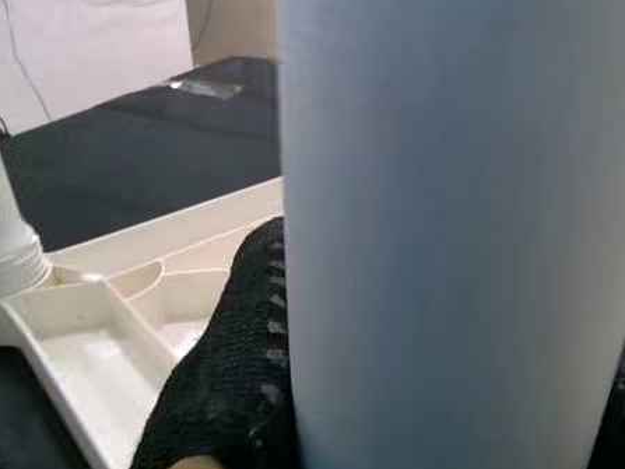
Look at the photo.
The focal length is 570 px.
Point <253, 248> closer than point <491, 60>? no
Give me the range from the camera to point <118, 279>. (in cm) Estimated at 33.7 cm.
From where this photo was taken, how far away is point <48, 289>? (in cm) Somewhere near 32.9 cm.
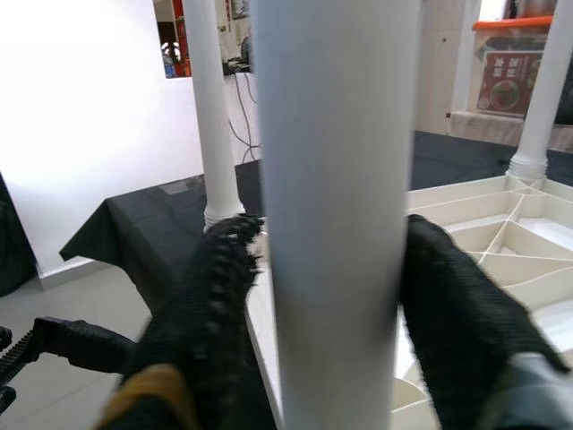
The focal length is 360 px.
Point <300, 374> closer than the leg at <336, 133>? no
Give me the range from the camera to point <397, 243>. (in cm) Estimated at 7.7 cm.
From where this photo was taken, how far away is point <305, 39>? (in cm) Somewhere near 6.4 cm.
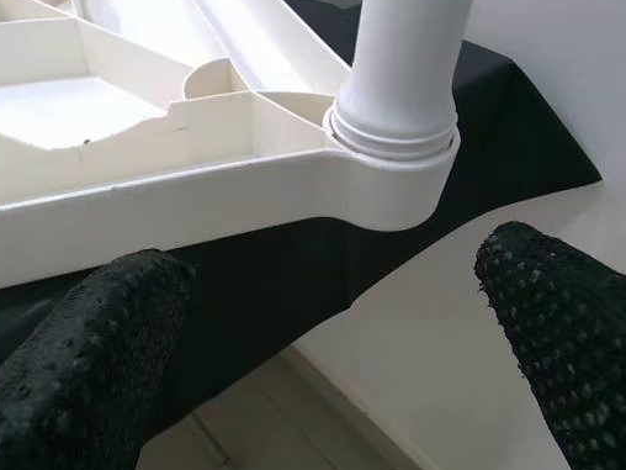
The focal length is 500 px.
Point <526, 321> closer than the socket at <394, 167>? yes
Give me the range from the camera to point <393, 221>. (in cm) Estimated at 21.7 cm.
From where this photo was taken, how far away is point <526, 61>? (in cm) Somewhere near 37.2 cm.
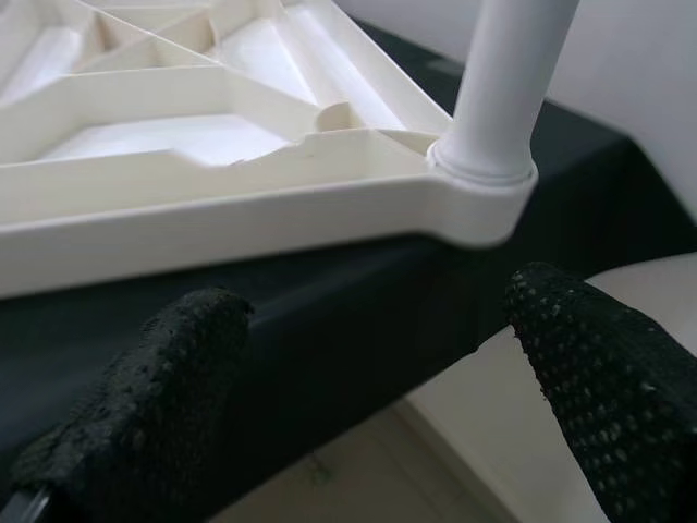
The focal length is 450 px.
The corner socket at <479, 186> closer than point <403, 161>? yes
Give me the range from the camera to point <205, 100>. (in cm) Estimated at 28.9 cm.
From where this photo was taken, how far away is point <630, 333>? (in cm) Somewhere near 7.0 cm.
